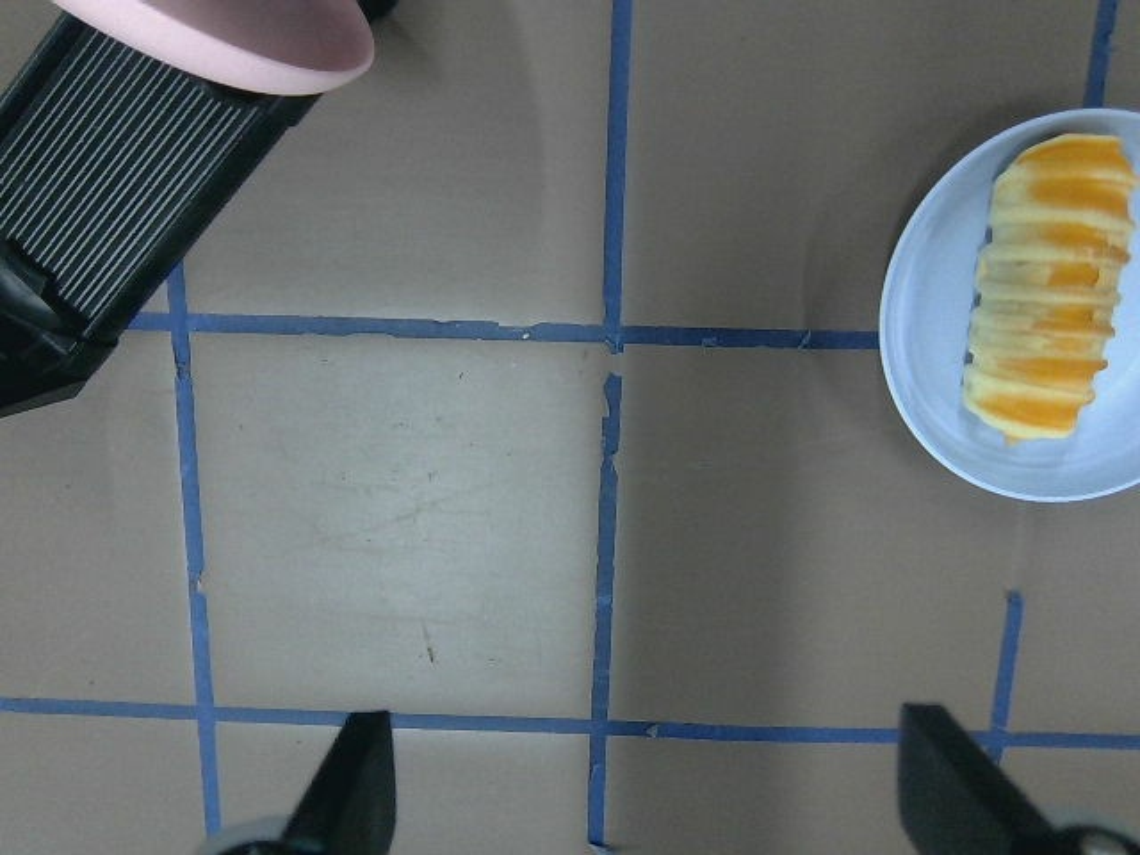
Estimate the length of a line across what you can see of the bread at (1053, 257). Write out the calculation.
Real size ≈ 15.1 cm
Opposite edges: (1015, 442), (1080, 133)
Apparent size = √((1080 - 1015)² + (442 - 133)²) = 316 px
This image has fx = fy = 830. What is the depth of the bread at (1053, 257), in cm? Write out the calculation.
Depth = focal length × real size / apparent size = 830 × 15.1 / 316 = 39.7 cm
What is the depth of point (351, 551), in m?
0.48
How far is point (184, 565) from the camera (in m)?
0.48
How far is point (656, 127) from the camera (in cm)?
42.8
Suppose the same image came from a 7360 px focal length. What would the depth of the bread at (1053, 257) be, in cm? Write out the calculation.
Depth = focal length × real size / apparent size = 7360 × 15.1 / 316 = 351.7 cm
